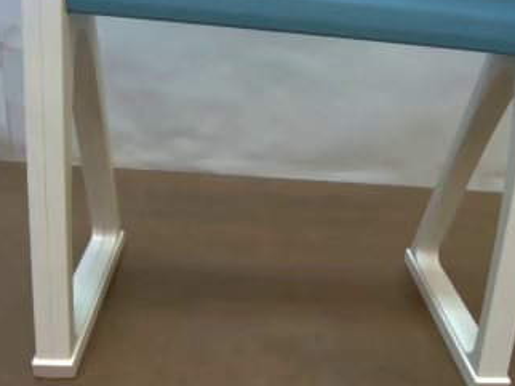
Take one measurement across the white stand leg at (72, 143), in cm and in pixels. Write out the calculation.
Actual span ≈ 20.9 cm
Endpoints: (69, 17), (79, 364)
Apparent span = √((79 - 69)² + (364 - 17)²) = 347 px
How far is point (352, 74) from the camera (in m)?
0.595
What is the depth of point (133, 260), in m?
0.455
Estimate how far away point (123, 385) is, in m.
0.331
